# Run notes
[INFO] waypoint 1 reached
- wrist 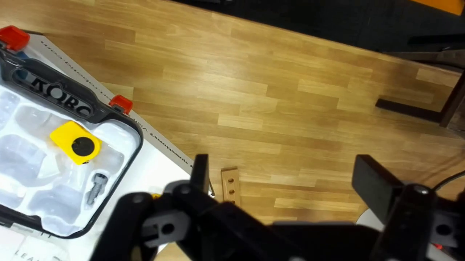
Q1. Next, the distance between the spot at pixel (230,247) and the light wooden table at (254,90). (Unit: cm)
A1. It's about 52.3 centimetres.

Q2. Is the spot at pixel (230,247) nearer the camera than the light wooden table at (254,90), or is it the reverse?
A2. Should be the spot at pixel (230,247).

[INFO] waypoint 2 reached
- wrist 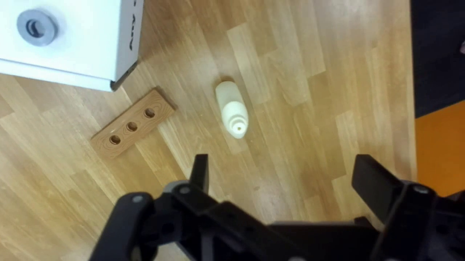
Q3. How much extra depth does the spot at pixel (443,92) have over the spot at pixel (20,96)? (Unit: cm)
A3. It's 104.6 centimetres deeper.

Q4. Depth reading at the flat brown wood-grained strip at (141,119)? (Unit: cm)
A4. About 34.1 centimetres.

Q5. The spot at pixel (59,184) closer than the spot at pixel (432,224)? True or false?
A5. false

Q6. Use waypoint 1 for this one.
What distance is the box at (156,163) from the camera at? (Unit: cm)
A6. About 47.4 centimetres from the camera.

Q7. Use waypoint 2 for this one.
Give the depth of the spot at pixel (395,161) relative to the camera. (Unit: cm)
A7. About 43.6 centimetres from the camera.

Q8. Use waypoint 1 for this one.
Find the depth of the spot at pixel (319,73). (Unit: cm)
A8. It's about 61.0 centimetres away.

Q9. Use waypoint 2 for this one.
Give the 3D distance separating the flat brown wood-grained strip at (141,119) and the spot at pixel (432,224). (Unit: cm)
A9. 31.5 centimetres or so.

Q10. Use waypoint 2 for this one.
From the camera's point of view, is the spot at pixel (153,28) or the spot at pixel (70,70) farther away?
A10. Farther: the spot at pixel (153,28)

